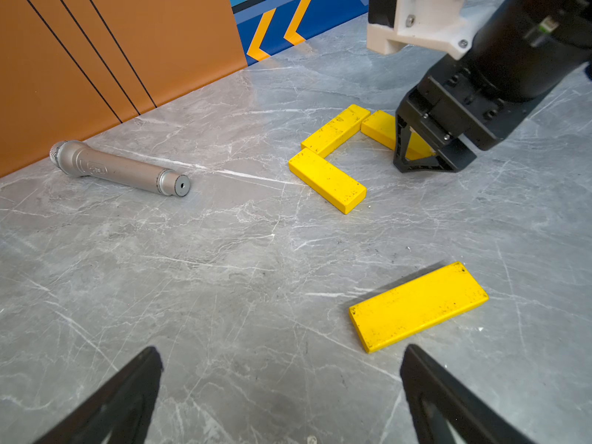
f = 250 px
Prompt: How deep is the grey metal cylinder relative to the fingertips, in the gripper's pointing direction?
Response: 27.4 cm.

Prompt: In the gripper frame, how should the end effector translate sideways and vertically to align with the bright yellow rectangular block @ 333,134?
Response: Right 6.0 cm; up 3.6 cm.

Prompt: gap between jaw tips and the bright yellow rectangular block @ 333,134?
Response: 25.3 cm.

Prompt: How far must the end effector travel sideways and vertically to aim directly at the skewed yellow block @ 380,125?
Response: Right 11.3 cm; up 4.7 cm.

